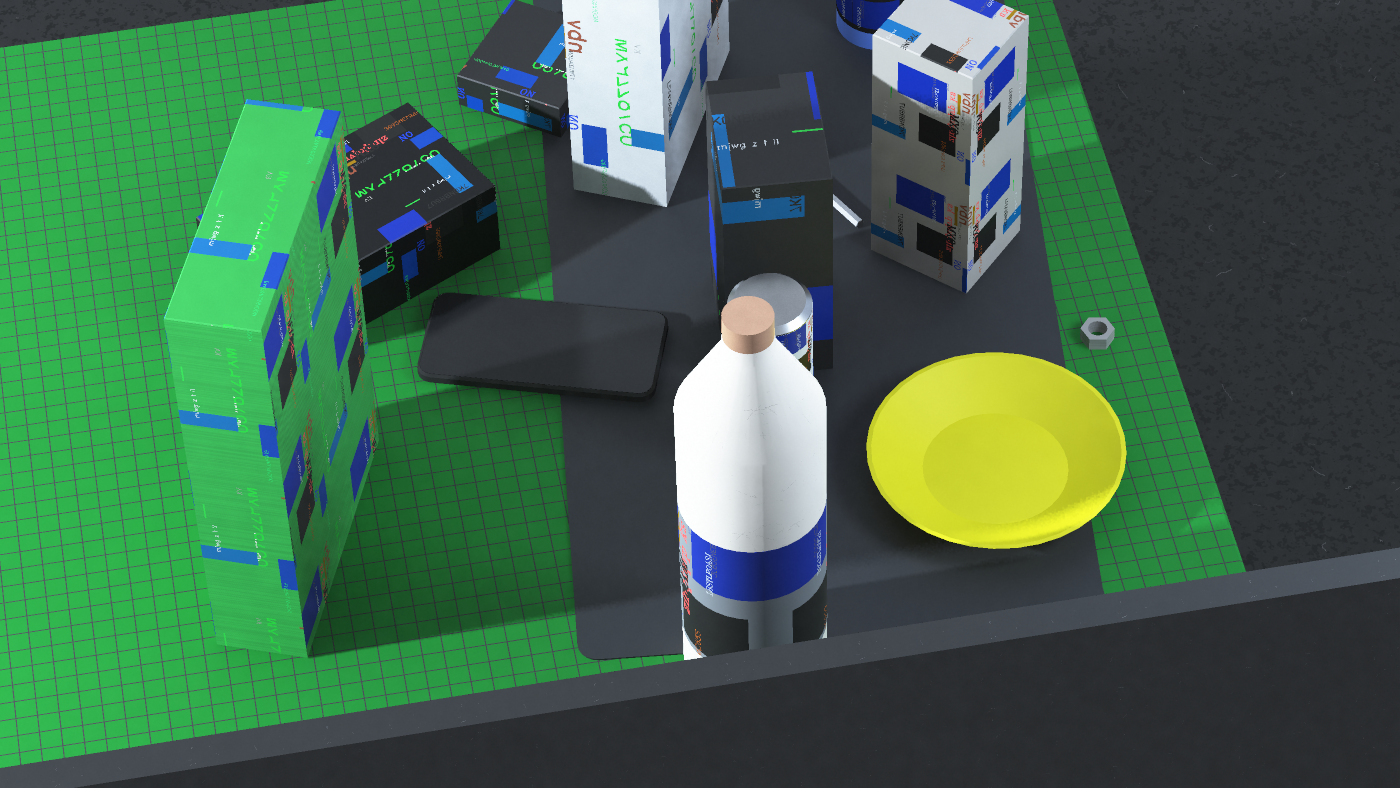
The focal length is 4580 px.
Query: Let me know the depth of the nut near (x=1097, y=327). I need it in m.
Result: about 2.98 meters
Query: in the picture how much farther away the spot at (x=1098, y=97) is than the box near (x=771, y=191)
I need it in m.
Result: about 1.16 meters
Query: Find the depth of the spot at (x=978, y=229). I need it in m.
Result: about 2.97 meters
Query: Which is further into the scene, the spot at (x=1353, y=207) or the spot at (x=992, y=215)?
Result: the spot at (x=1353, y=207)
